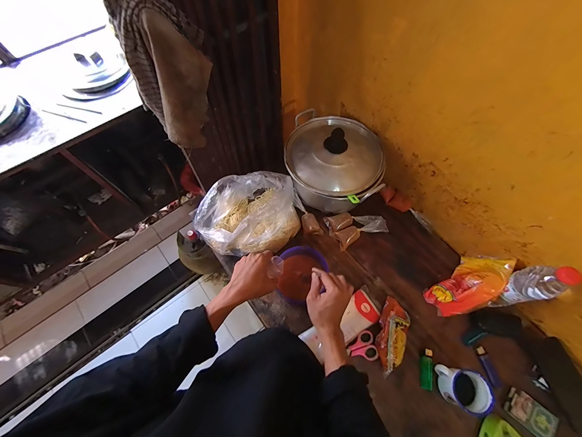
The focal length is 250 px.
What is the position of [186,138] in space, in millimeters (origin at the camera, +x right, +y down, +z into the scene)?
(-223, -171, 541)

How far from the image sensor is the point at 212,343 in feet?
1.38

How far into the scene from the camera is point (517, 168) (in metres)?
0.45

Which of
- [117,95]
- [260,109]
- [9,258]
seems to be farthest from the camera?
[9,258]

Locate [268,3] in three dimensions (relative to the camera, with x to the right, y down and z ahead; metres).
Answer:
(-0.053, -0.498, 0.588)

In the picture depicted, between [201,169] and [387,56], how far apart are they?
600 mm

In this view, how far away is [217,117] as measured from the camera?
72.7cm

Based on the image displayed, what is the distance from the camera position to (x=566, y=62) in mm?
329

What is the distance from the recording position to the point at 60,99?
120.5 cm

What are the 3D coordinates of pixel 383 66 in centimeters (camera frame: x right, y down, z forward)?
(20.3, -33.2, 55.3)

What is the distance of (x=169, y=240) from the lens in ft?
5.09

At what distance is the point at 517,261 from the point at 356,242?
0.35 metres

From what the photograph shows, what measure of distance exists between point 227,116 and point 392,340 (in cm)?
73.0

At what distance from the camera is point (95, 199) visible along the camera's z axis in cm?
177.2

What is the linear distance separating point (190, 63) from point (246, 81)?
265 millimetres

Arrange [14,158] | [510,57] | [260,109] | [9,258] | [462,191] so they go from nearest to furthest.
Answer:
[510,57] < [462,191] < [260,109] < [14,158] < [9,258]

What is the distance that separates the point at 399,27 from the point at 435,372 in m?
0.72

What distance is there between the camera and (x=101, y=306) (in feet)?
4.63

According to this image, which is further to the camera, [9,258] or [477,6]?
[9,258]

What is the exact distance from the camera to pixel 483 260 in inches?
23.56

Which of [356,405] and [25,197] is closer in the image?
[356,405]

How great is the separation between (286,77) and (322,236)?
546mm

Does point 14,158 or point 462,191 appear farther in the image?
point 14,158
